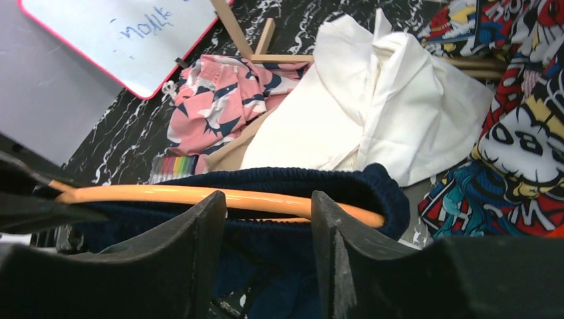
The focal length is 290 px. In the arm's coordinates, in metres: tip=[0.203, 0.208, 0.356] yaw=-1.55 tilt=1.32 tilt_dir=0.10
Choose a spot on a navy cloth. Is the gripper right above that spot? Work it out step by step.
Navy cloth: pixel (296, 290)
Where the gripper would land: (284, 211)
Error right in the picture ≈ -0.066 m, after correcting for the viewing angle (in raw pixels, the point is right of the landing spot)
Error up in the picture ≈ -0.039 m
Picture right, in the arm's axes = (cos(yaw), sin(yaw)) = (cos(-1.55), sin(-1.55)) = (0.021, -1.000)
Picture up, in the arm's axes = (-sin(yaw), cos(yaw)) = (1.000, 0.021)
Move = error right × picture right + error up × picture up = -0.066 × (0.021, -1.000) + (-0.039) × (1.000, 0.021) = (-0.040, 0.065) m
Goal = tip + move = (0.203, 0.208) + (-0.040, 0.065) = (0.163, 0.273) m
Length of the move = √((-0.040)² + 0.065²) = 0.076 m
Lined up (within 0.02 m)? 0.076 ≥ 0.02, so no
